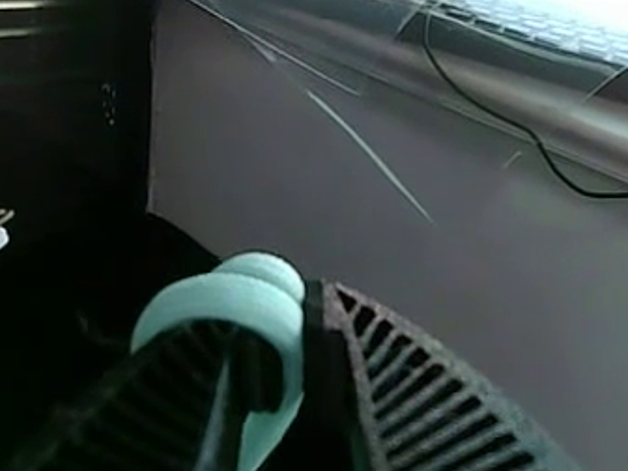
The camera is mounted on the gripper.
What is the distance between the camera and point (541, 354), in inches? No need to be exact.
about 22 in

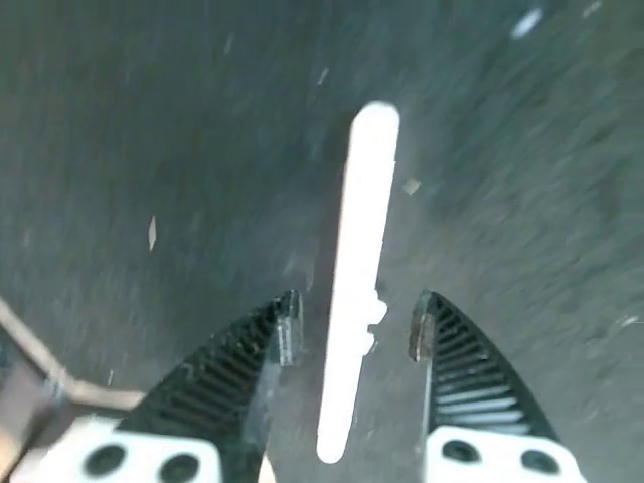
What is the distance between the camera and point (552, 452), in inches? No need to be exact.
about 3 in

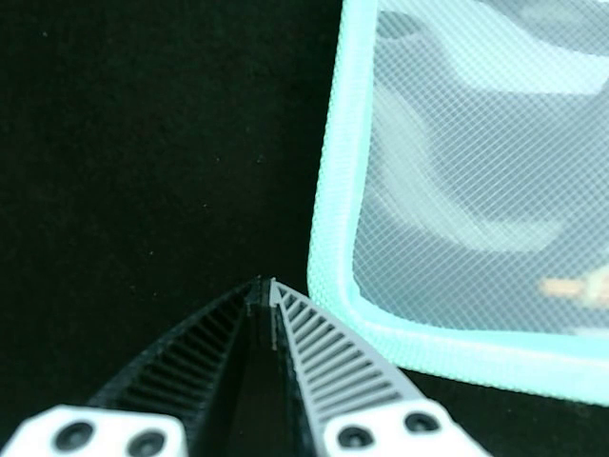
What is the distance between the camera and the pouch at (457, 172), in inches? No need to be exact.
about 6 in

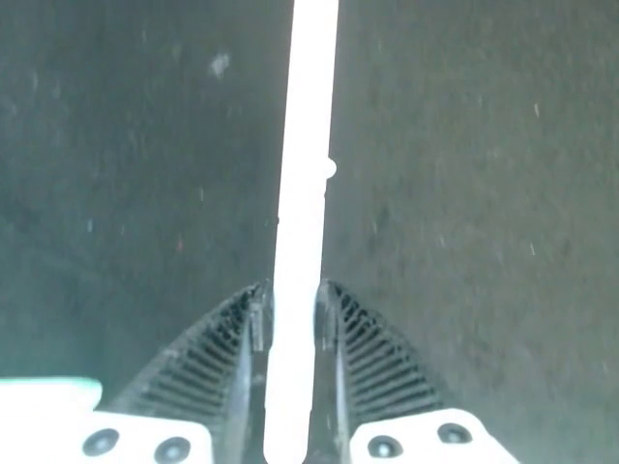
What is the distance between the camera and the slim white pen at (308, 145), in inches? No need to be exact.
about 6 in

